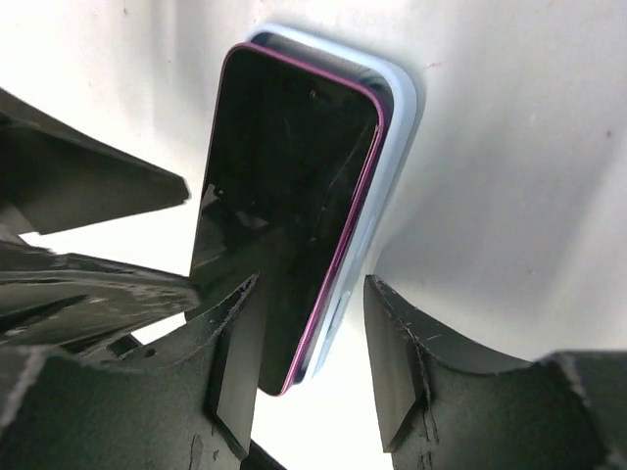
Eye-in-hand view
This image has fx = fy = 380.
### Looking down the gripper's axis, how far ahead of the tips is the phone at (x=299, y=131)?
[A] 3.4cm
[B] 1.6cm
A

### Which way, and how far, should the hand shift sideways to be centered on the phone at (x=299, y=131)?
0.5cm to the left.

